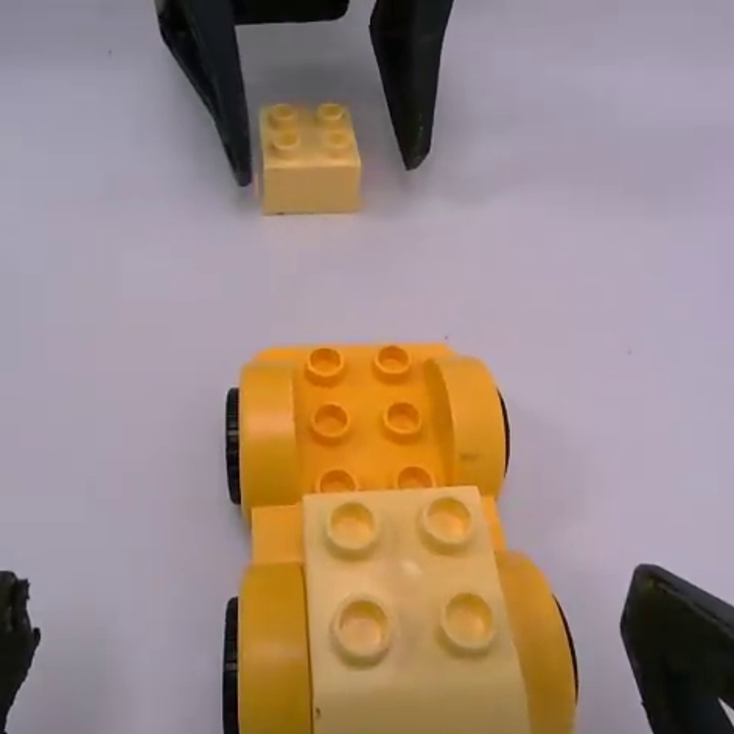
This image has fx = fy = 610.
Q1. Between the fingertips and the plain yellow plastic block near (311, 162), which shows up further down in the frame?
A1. the fingertips

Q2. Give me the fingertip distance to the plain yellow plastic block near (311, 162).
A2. roughly 5.7 inches

